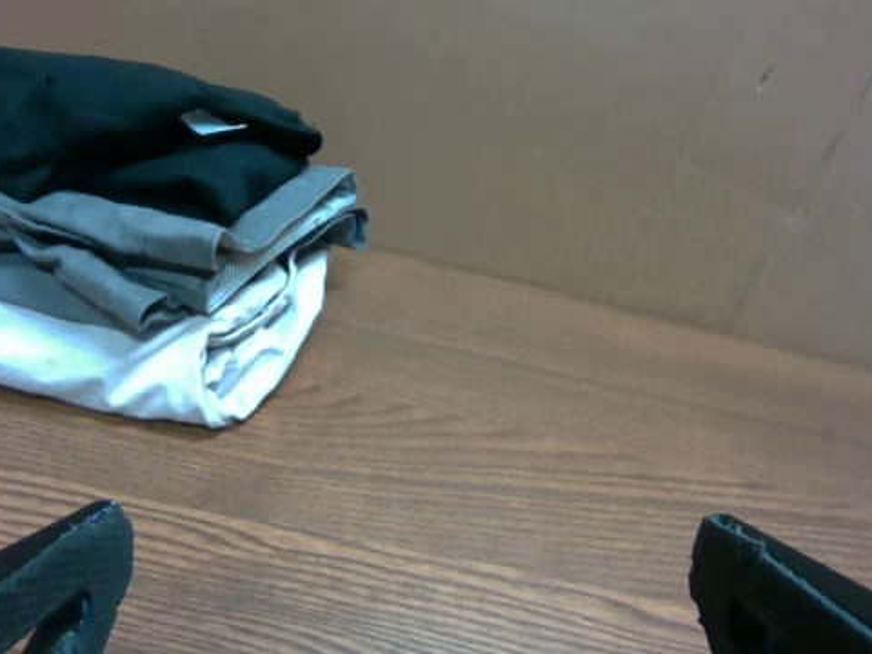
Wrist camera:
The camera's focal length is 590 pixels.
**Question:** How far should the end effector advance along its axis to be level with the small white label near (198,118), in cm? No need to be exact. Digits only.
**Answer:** 31

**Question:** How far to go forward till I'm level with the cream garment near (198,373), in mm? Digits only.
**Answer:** 209

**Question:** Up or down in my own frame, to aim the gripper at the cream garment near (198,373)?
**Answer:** down

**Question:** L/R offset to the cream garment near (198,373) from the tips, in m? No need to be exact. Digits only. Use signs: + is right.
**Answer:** -0.12

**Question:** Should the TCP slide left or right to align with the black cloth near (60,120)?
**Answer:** left

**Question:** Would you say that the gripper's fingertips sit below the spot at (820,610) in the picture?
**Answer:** No.

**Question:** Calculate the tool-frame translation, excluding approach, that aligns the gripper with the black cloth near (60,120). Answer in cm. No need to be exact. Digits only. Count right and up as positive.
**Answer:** -19, 4

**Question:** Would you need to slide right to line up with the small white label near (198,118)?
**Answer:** No.

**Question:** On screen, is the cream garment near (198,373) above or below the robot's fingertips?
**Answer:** Above.

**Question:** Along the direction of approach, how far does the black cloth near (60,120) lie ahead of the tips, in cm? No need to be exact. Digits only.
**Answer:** 25

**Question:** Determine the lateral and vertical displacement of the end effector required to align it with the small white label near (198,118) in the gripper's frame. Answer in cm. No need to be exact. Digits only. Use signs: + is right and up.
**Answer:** -13, 3

